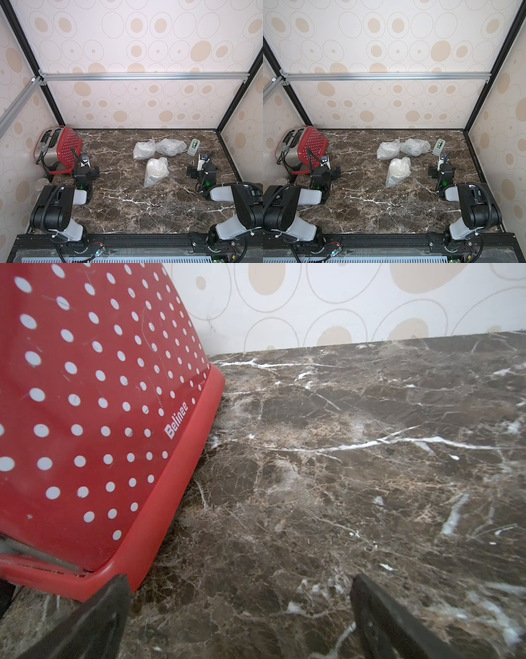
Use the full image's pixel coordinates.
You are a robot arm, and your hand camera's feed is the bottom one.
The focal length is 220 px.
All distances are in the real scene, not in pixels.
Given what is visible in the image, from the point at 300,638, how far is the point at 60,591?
17.0 cm

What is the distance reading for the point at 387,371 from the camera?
12.07 inches

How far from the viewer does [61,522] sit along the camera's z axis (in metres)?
0.110

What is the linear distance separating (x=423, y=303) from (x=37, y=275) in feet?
1.497

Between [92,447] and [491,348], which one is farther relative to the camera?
[491,348]

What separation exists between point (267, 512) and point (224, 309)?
1.175 ft

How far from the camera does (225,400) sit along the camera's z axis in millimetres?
309

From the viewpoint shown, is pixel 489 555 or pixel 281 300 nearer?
pixel 489 555

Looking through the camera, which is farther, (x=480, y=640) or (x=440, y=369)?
(x=440, y=369)

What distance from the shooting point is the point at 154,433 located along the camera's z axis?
17.1 cm

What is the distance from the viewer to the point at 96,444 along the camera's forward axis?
128mm

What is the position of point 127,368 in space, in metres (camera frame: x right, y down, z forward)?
(-0.099, -0.063, 0.152)

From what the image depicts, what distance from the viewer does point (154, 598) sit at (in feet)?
0.521

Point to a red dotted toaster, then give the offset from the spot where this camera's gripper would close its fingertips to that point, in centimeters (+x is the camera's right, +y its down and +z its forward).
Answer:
[64, 400], offset (-10.1, -8.2, 1.7)

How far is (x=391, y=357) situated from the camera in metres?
0.326

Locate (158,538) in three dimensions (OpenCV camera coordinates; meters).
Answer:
(-0.081, 0.055, 0.161)

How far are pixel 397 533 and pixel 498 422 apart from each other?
0.525 ft

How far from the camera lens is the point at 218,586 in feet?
0.529
